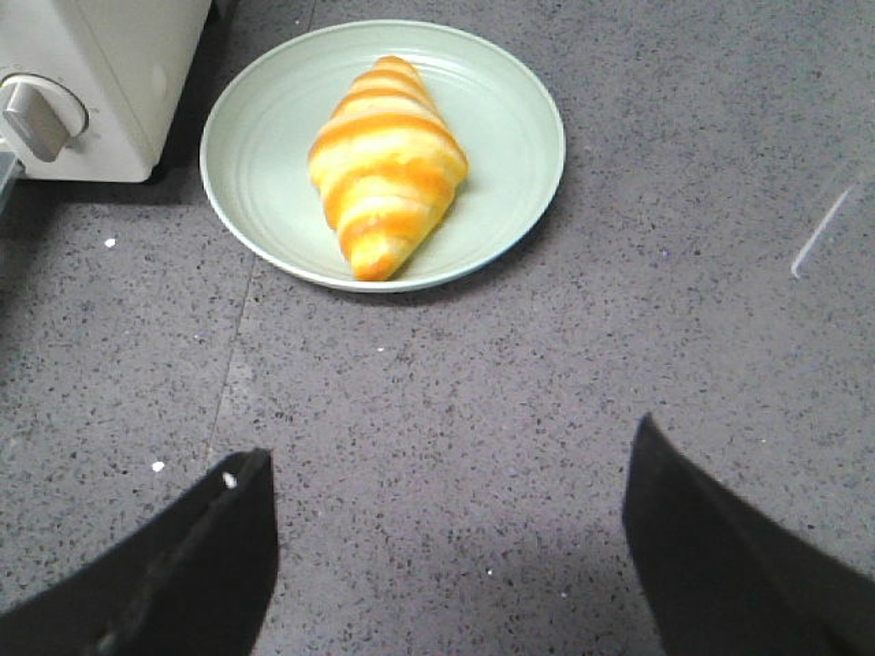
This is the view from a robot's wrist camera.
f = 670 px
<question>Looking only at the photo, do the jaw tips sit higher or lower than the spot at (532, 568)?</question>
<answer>higher</answer>
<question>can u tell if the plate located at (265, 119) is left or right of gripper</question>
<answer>left</answer>
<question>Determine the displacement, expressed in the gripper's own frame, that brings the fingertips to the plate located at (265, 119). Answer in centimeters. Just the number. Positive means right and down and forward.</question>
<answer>-10.3, -3.8, 31.0</answer>
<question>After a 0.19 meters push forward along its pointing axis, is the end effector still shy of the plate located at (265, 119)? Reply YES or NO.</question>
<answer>YES</answer>
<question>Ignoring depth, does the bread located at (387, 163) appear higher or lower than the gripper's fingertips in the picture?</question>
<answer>higher</answer>
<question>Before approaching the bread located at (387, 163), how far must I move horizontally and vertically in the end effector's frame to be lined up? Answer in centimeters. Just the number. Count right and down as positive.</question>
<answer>-2.7, -2.3</answer>
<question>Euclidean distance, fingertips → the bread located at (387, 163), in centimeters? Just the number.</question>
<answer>23.9</answer>
